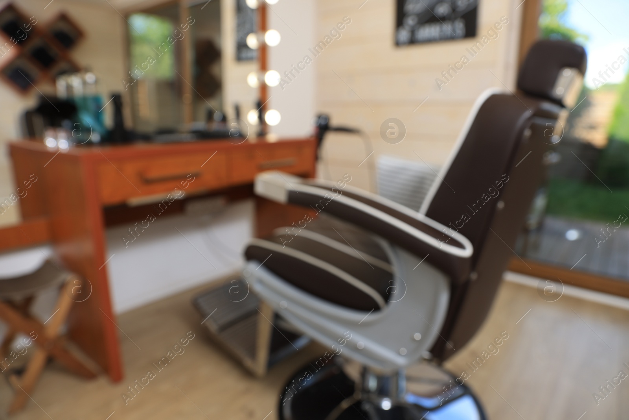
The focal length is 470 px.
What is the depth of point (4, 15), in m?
1.539
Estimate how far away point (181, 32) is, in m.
2.025
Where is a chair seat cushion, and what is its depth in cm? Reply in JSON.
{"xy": [329, 262], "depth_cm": 122.7}
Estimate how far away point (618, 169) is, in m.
2.166
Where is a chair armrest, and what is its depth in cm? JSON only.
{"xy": [374, 218], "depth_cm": 100.7}
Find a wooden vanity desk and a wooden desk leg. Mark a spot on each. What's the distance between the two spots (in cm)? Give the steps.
Wooden vanity desk: pixel (138, 179), depth ≈ 156.1 cm
Wooden desk leg: pixel (83, 258), depth ≈ 156.3 cm
Gap in the image plane ≈ 31.6 cm
Depth gap = 156.3 - 156.1 = 0.2 cm
Distance = sqrt(gap in the image plane^2 + depth gap^2) = sqrt(31.6^2 + 0.2^2) = 31.6 cm
